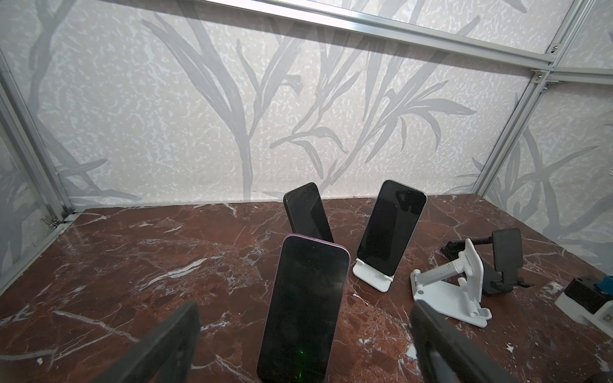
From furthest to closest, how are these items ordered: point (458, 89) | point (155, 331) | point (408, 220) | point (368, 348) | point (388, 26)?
point (458, 89) → point (388, 26) → point (408, 220) → point (368, 348) → point (155, 331)

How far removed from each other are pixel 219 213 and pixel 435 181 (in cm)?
68.7

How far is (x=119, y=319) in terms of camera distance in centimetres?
28.6

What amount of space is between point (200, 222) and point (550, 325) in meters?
0.66

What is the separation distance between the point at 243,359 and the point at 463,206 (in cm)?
70.8

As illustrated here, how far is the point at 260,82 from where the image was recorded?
0.46 metres

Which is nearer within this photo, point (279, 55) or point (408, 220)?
point (408, 220)

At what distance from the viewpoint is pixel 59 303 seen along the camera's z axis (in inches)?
11.52

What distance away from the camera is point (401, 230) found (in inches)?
13.92

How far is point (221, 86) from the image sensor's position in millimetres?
448

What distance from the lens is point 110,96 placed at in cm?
40.7

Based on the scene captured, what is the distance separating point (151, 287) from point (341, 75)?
533 millimetres

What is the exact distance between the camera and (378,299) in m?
0.36

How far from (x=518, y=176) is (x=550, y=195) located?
0.304ft

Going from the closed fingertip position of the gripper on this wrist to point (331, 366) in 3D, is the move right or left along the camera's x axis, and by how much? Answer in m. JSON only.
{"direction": "right", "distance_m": 0.033}

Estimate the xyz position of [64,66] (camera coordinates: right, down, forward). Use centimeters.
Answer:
(-41.6, -20.1, 37.1)

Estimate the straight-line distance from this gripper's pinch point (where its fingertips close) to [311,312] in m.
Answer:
0.14

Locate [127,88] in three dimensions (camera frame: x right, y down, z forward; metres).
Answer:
(-0.337, -0.181, 0.408)

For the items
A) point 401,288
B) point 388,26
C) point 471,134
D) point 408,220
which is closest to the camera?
point 408,220

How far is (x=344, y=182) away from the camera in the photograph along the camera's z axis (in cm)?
64.1

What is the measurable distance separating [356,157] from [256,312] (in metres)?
0.45

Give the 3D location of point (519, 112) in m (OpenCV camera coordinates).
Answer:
(0.662, -0.225, 0.661)

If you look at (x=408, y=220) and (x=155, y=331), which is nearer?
(x=155, y=331)

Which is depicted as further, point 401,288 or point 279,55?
point 279,55

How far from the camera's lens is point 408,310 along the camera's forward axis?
0.35 meters

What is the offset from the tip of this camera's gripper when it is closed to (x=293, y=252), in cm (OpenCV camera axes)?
(-1.2, 0.9, 12.3)

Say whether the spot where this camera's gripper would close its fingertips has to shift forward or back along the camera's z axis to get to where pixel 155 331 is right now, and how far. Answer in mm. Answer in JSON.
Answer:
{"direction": "back", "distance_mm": 20}
